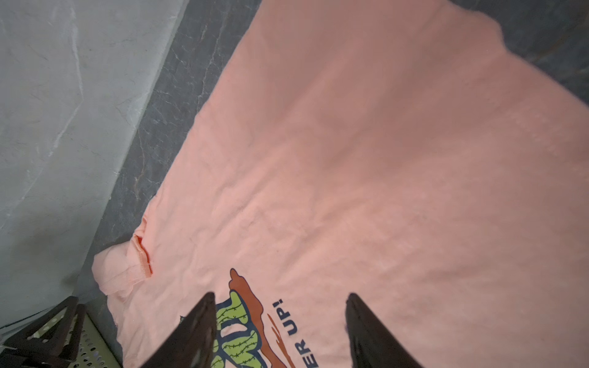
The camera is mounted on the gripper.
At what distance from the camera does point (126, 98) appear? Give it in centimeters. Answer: Around 30cm
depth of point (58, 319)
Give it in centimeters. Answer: Around 35cm
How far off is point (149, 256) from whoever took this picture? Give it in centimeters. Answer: Around 33cm
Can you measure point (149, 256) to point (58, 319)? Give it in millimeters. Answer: Around 199mm
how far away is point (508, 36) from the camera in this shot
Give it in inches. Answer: Around 4in
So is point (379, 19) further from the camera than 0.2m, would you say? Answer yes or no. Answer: No
